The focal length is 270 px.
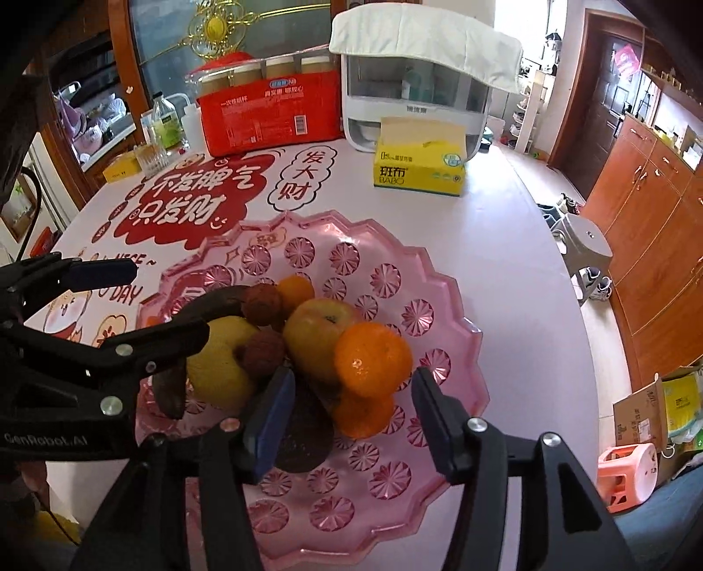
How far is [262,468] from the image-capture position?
0.07 meters

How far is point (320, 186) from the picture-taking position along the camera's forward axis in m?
0.38

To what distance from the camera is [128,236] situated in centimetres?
34.7

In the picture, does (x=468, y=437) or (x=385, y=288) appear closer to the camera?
(x=468, y=437)

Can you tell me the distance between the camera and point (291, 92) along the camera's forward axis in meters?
0.38

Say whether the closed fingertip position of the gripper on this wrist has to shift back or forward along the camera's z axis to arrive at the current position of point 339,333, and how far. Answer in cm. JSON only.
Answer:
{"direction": "forward", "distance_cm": 4.5}

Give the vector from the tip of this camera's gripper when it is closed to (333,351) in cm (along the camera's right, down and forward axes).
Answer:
(-1.3, -0.5, 4.1)

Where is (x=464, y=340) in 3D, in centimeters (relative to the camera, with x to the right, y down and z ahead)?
(7.7, 2.6, 17.1)

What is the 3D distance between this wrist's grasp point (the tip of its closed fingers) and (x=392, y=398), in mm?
52

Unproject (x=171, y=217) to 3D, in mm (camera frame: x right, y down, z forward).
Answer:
(-305, -144, 363)

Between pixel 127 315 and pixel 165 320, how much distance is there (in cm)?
14.5

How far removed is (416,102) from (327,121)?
7.56 inches

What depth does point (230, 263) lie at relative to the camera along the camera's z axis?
0.762 feet

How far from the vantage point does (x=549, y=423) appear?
0.616 ft

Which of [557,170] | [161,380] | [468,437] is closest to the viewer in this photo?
[468,437]

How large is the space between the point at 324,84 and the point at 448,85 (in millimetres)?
228

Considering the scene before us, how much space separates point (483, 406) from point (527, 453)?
0.267 feet

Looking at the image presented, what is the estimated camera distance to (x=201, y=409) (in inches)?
7.26

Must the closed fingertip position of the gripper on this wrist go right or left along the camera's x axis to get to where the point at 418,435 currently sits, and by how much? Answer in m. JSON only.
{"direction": "right", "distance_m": 0.042}

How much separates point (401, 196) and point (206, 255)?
0.896 feet

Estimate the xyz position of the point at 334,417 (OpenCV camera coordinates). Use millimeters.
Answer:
(-12, 75, 164)

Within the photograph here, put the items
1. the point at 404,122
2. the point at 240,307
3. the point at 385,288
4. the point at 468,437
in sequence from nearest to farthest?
the point at 468,437 < the point at 240,307 < the point at 385,288 < the point at 404,122

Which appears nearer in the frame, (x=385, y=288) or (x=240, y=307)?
(x=240, y=307)

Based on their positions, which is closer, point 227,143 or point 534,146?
point 227,143

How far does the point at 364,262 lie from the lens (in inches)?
9.17

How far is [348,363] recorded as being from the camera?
0.15m

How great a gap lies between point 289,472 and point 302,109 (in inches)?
21.62
